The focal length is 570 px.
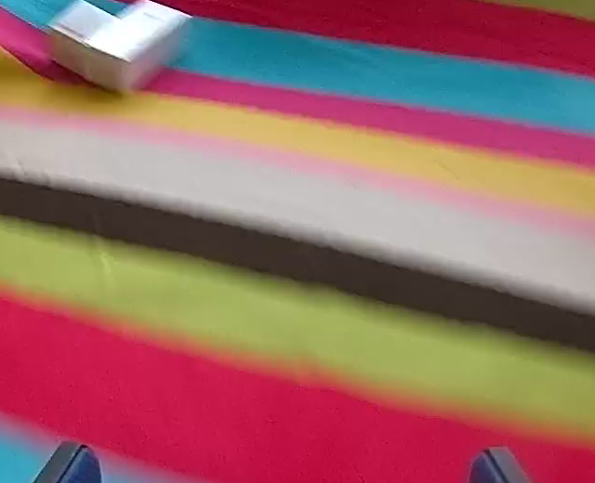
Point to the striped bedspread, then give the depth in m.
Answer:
(370, 386), 0.231 m

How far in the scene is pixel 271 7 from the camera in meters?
0.47

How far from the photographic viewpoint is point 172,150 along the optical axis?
355mm

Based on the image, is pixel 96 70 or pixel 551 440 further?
pixel 96 70

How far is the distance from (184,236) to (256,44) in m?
0.22

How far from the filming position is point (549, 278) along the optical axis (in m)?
0.29

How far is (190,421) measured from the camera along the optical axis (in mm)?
213

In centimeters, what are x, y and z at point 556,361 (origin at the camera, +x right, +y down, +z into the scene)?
(12.5, 5.5, 24.8)

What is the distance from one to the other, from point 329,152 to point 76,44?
204 millimetres

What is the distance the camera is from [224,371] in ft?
0.76

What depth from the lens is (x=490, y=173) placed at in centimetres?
35.6

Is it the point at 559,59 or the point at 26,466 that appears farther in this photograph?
the point at 559,59

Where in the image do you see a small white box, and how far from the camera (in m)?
(120,43), 0.377 m

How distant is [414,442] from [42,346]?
0.542 feet

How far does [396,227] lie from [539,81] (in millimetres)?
204

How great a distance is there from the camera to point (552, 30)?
1.397 ft

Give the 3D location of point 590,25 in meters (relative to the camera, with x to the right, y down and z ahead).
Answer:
(0.250, -0.192, 0.417)

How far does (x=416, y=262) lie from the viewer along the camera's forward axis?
0.29 metres
